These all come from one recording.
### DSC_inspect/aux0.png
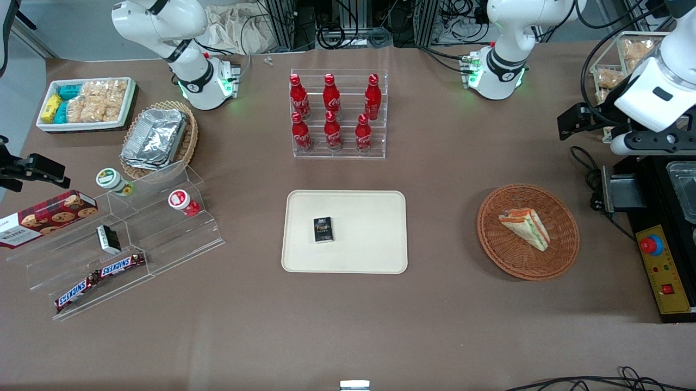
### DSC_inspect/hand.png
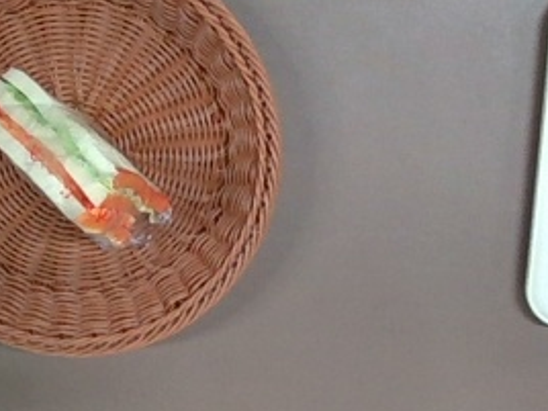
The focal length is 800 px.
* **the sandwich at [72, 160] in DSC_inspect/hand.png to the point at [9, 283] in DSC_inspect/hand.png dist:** 149 millimetres
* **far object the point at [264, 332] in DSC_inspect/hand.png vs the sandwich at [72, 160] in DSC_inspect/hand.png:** the point at [264, 332] in DSC_inspect/hand.png
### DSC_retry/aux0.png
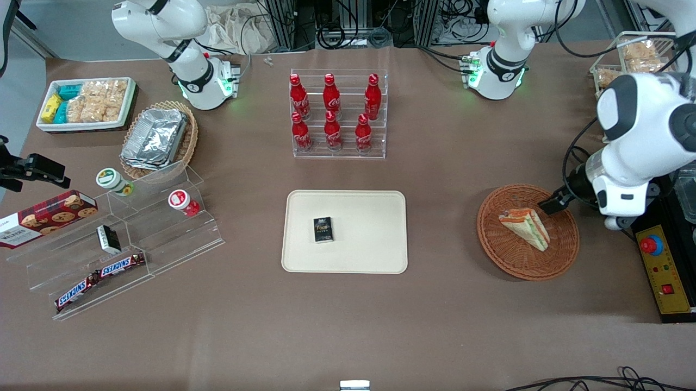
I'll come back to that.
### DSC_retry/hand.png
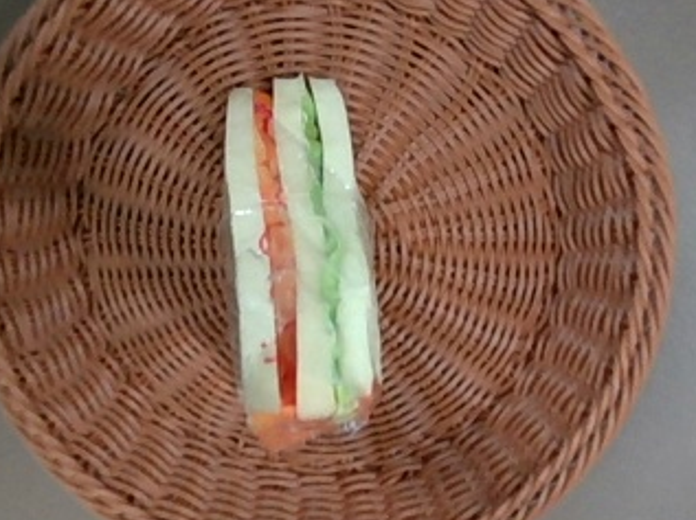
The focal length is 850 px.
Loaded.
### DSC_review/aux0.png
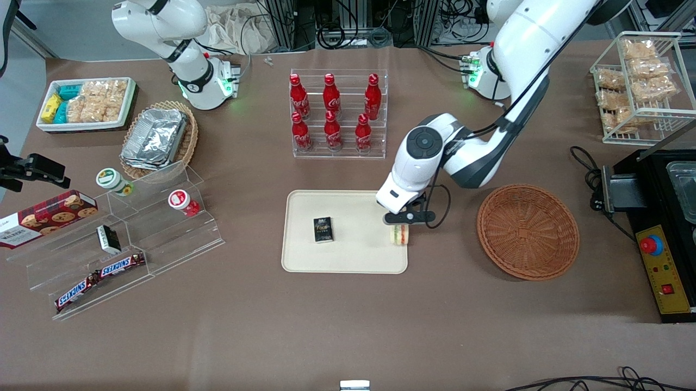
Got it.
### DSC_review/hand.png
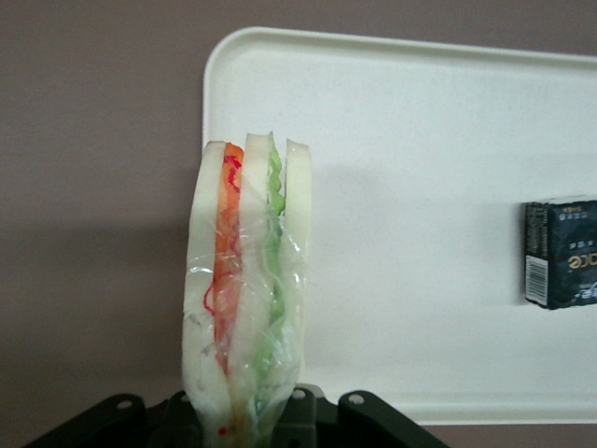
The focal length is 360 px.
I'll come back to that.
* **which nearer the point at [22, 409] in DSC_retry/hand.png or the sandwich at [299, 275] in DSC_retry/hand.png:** the sandwich at [299, 275] in DSC_retry/hand.png
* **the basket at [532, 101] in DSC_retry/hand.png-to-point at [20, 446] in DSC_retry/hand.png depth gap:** 59 millimetres
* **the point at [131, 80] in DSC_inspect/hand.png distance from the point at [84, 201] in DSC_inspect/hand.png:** 130 millimetres
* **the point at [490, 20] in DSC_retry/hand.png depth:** 347 millimetres
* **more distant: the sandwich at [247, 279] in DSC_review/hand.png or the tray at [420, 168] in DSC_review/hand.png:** the tray
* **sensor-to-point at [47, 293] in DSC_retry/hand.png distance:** 380 millimetres
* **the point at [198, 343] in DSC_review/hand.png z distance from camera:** 108 millimetres
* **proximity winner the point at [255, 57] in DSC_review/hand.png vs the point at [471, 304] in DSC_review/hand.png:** the point at [255, 57] in DSC_review/hand.png
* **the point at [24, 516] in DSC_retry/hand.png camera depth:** 432 millimetres
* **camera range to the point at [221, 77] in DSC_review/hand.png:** 230 millimetres
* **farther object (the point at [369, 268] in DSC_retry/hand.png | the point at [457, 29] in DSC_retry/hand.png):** the point at [457, 29] in DSC_retry/hand.png
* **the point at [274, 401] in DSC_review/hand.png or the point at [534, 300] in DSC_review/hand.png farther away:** the point at [534, 300] in DSC_review/hand.png
